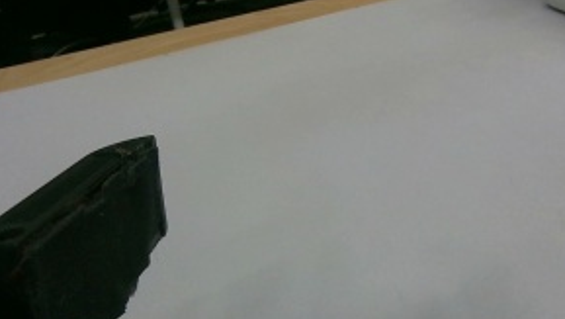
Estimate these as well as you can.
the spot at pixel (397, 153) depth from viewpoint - 25.7 centimetres
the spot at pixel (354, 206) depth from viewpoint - 22.9 centimetres
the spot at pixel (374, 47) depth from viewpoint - 36.3 centimetres
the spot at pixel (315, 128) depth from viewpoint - 28.4 centimetres
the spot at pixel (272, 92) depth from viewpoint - 32.2 centimetres
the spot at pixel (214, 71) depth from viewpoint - 35.6 centimetres
